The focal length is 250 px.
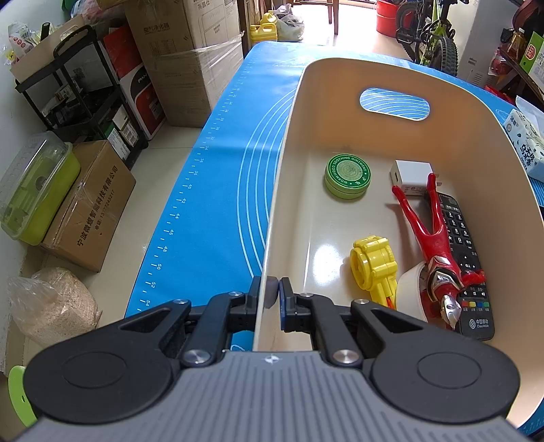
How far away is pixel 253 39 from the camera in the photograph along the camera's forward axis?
1.07m

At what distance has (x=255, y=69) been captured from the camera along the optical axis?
1.291ft

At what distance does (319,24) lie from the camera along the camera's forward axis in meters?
1.53

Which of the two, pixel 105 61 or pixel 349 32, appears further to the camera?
pixel 349 32

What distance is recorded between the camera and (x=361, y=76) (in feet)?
0.67

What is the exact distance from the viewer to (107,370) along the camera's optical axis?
4.6cm

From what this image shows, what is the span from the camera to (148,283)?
8.87 inches

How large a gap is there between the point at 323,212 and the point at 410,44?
0.97 m

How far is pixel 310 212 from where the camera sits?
9.77 inches

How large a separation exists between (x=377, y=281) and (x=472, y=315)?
9.0 cm

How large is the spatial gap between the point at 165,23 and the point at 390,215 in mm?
823

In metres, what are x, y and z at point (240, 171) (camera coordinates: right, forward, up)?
(-0.036, 0.282, 0.057)

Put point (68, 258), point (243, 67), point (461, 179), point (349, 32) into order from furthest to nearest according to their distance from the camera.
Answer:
1. point (349, 32)
2. point (68, 258)
3. point (243, 67)
4. point (461, 179)

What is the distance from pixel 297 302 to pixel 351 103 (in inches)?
8.46

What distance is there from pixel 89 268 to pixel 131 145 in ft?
1.67

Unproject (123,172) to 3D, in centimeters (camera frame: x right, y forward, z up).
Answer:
(-52.4, 78.1, 17.7)

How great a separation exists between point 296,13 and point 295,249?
174.7cm

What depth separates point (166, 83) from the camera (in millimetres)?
794

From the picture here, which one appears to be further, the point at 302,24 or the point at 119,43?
the point at 302,24

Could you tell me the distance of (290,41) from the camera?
133.4cm

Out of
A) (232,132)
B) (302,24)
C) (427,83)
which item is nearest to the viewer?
(427,83)

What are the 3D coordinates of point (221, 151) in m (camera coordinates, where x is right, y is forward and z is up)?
(-0.062, 0.299, 0.086)

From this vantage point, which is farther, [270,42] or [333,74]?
[270,42]
